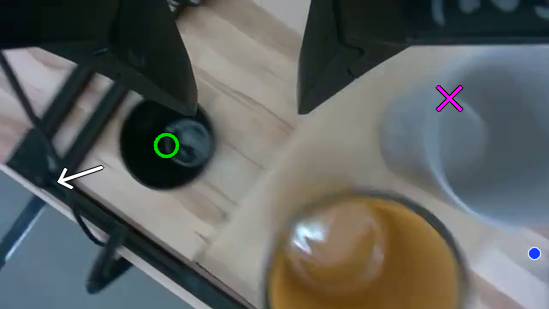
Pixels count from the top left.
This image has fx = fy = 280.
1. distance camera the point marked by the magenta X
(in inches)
10 inches.
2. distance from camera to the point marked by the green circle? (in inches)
15 inches.
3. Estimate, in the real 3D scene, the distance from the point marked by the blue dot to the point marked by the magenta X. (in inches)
13 inches.
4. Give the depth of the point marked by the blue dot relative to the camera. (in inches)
15 inches.
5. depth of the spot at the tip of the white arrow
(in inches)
15 inches.
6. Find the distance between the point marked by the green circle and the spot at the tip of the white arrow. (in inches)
6 inches.
